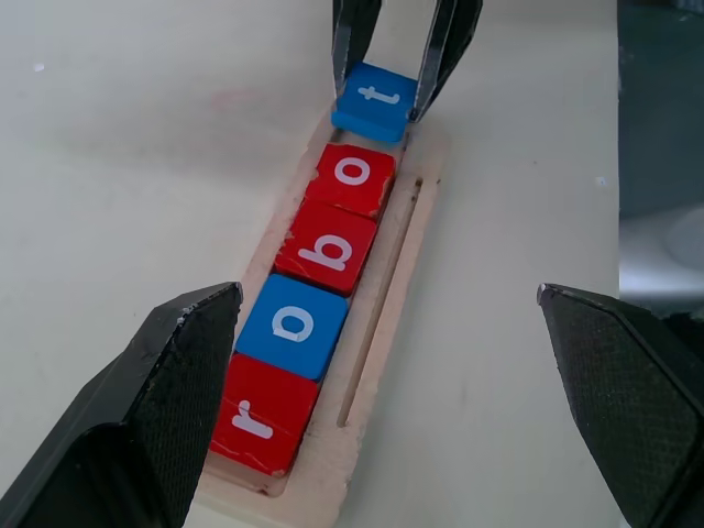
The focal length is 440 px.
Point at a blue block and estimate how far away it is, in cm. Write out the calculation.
Pixel: (292, 329)
Edge pixels: (252, 310), (336, 342)
Size in the image = √((336 − 252)² + (342 − 310)²) = 90 px
Physical size ≈ 3.1 cm
Distance = focal length × physical size / size in the image = 440 × 3.1 / 90 = 15.2 cm
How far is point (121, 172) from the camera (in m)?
0.185
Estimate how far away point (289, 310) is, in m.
0.151
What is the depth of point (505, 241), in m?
0.175
